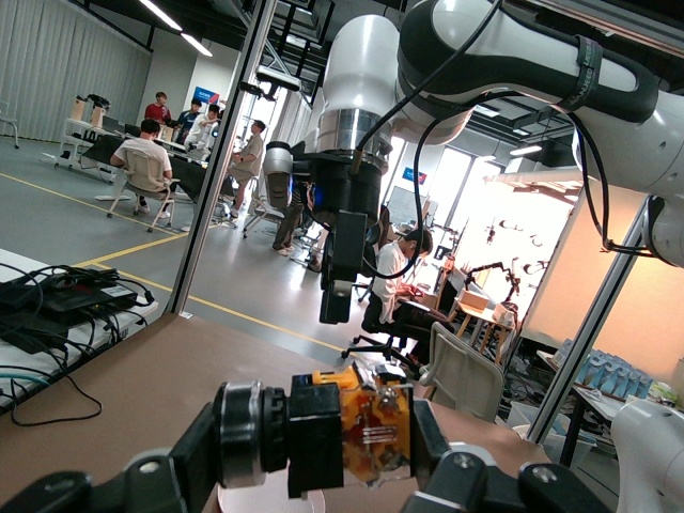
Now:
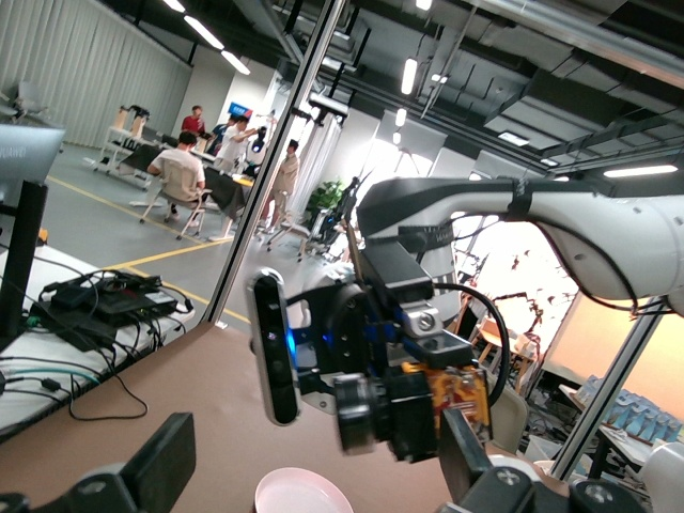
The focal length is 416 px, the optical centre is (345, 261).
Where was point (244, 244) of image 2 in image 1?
[202, 229]
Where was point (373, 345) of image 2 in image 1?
moved
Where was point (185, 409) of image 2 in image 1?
[144, 404]
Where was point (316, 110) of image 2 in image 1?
[267, 84]
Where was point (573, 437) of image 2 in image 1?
[546, 401]
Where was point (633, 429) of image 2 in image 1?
[607, 387]
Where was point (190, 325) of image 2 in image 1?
[153, 317]
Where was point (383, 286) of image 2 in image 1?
moved
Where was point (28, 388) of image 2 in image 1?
out of view
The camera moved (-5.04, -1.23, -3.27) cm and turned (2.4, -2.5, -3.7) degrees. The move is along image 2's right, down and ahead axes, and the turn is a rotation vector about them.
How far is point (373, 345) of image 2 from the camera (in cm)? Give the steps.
In image 1: it moved, so can't triangulate
Depth ≈ 31.5 cm
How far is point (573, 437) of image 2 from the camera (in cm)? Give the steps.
In image 1: (546, 401)
Lens distortion: small
Corrected for the turn = (546, 401) rotated by (-2.4, 2.5, 3.7) degrees = (562, 438)
Disparity in x = 562 − 573 = -11 px
Pixels from centre = 562 − 345 = 217 px
Depth = (focal length × move right − pixels from centre × move ahead) ÷ disparity = (416 × (-5.04) − 217 × (-3.27)) ÷ (-11) = (-2096.64 − (-709.59)) ÷ (-11) = -1387.05 ÷ (-11) = 126.1 cm
